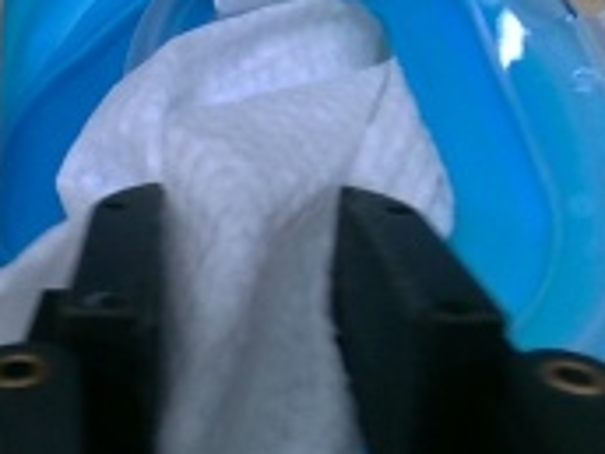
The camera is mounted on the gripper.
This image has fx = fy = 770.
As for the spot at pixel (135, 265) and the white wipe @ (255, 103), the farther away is the white wipe @ (255, 103).
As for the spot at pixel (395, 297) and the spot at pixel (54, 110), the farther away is the spot at pixel (54, 110).
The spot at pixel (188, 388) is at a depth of 84 millimeters.
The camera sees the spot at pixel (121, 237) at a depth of 84 millimeters.
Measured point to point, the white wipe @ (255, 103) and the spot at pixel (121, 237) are 41 millimeters apart.
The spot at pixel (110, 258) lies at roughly 80 millimeters from the camera.
